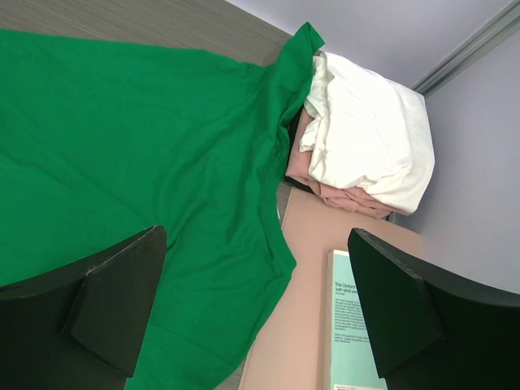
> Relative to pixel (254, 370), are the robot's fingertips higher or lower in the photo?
higher
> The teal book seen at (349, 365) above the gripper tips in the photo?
no
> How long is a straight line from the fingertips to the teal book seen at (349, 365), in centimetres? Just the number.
35
